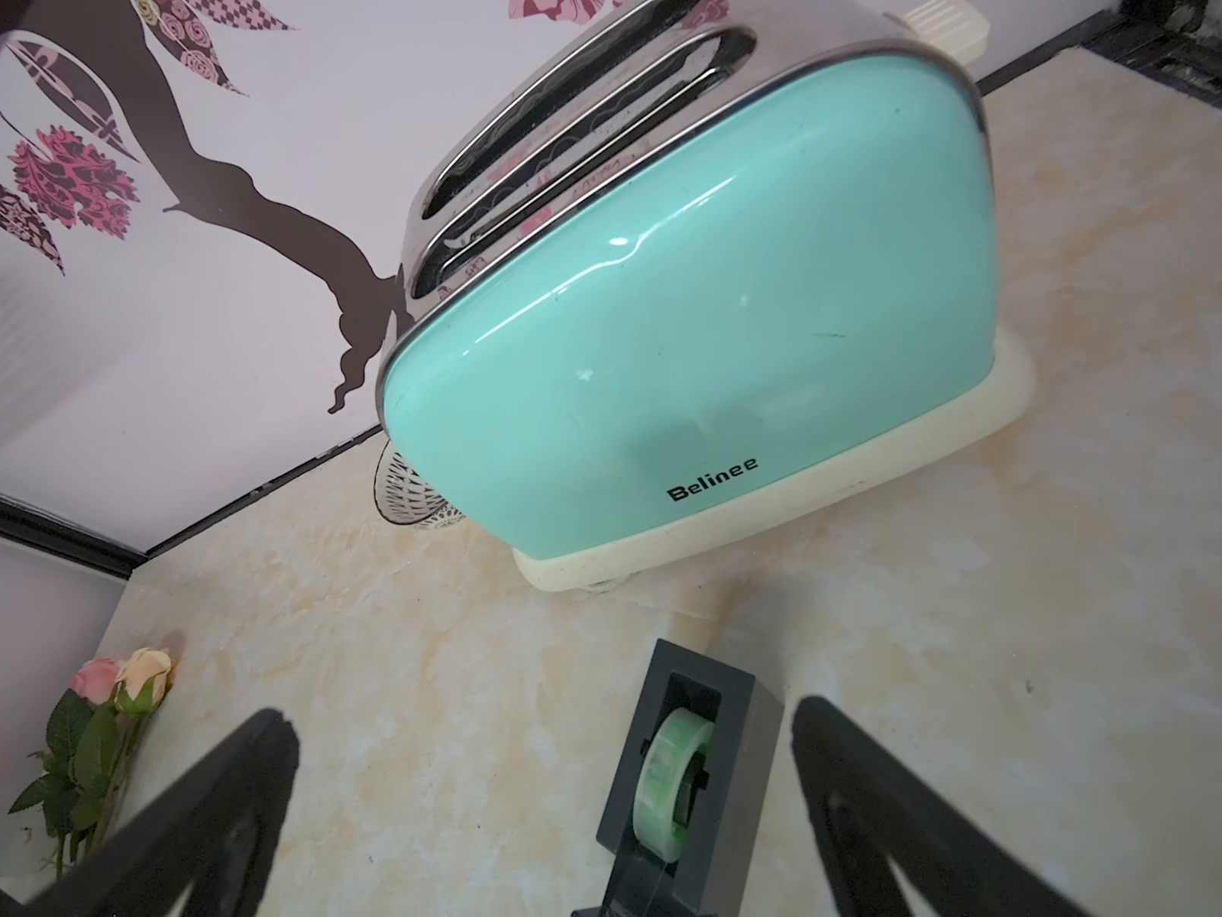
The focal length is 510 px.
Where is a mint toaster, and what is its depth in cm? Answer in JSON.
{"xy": [706, 335], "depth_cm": 19.3}
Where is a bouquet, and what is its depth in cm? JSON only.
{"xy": [110, 701], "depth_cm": 51.9}
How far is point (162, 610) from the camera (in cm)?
63.4
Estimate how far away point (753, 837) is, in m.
0.220
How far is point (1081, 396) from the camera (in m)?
0.237
